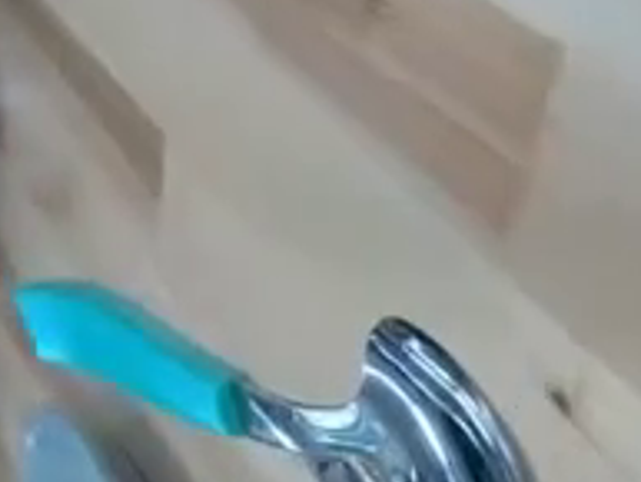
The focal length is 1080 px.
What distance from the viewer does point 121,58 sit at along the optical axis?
35.7 cm

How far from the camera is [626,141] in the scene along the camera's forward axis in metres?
0.171

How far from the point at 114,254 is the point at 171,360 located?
0.212 meters

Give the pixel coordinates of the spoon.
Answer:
[270,410]

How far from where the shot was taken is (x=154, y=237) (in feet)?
1.151

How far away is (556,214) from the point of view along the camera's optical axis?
0.613ft

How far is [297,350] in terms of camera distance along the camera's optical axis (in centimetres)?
27.7

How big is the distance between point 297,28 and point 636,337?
0.397 feet

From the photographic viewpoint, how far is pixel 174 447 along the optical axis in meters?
0.360

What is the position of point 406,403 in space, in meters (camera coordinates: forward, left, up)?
(0.123, -0.010, -0.019)

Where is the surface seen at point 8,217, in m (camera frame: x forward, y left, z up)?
(0.497, 0.134, 0.008)

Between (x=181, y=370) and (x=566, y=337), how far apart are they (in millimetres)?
66

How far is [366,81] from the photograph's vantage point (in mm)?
235

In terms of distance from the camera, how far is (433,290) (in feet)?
0.727

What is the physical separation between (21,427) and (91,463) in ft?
0.594
